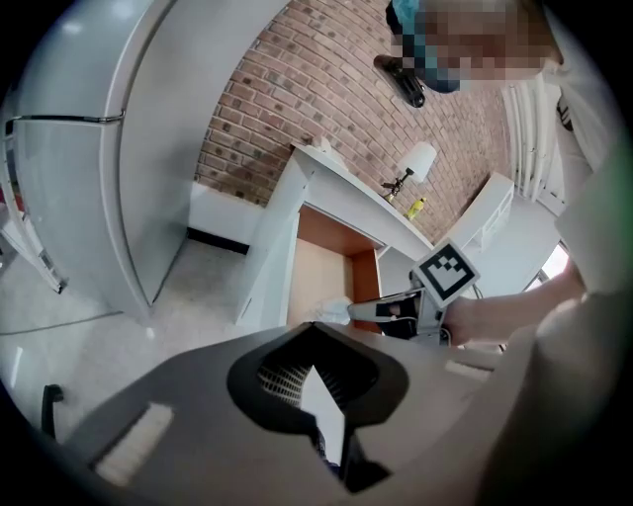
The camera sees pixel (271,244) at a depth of 14.4 inches.
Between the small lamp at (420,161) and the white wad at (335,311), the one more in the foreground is the white wad.
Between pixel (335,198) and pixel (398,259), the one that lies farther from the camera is pixel (398,259).
